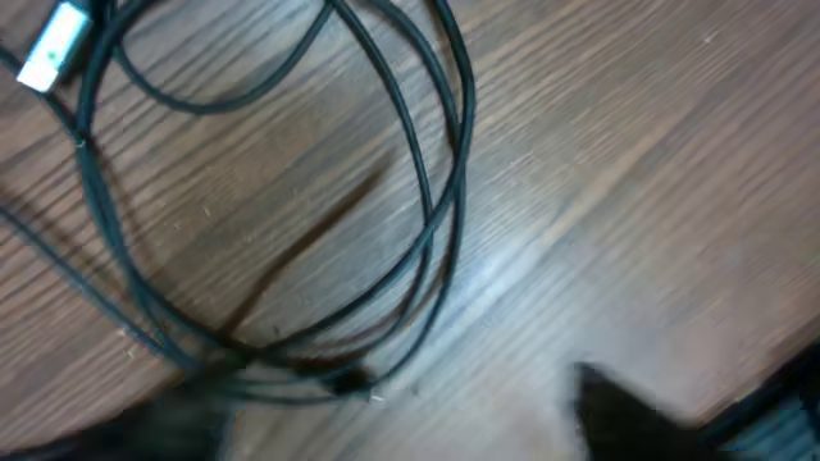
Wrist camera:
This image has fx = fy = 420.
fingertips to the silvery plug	148 mm
